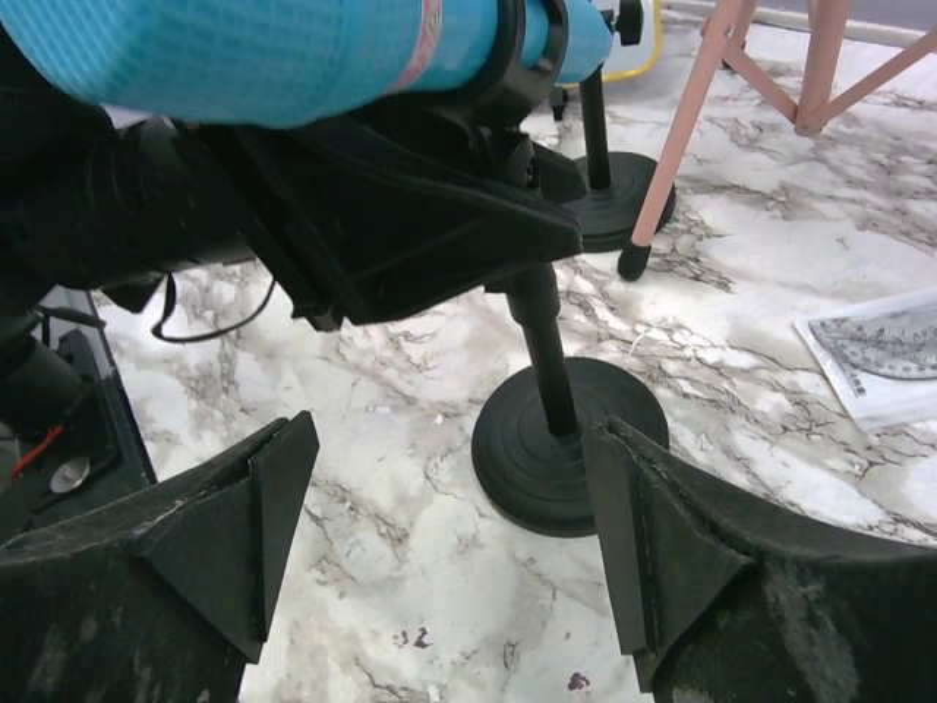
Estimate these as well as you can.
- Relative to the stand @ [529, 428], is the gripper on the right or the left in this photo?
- Left
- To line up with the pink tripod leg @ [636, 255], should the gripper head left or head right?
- Right
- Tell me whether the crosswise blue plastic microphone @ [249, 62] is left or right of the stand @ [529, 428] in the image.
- Left
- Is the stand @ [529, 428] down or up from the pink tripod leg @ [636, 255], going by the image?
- Down
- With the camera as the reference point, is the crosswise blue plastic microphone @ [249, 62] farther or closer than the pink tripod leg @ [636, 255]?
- Closer
